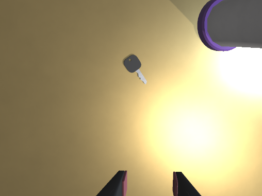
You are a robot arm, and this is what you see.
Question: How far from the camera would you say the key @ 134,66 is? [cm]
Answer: 41.1 centimetres

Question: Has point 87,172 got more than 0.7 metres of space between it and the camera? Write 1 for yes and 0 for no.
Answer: 0

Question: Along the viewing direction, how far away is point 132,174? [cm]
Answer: 45.5 centimetres

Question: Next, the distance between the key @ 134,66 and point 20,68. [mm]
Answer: 171 millimetres

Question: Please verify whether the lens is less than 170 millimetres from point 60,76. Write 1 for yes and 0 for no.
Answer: 0

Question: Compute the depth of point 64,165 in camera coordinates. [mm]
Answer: 425 millimetres

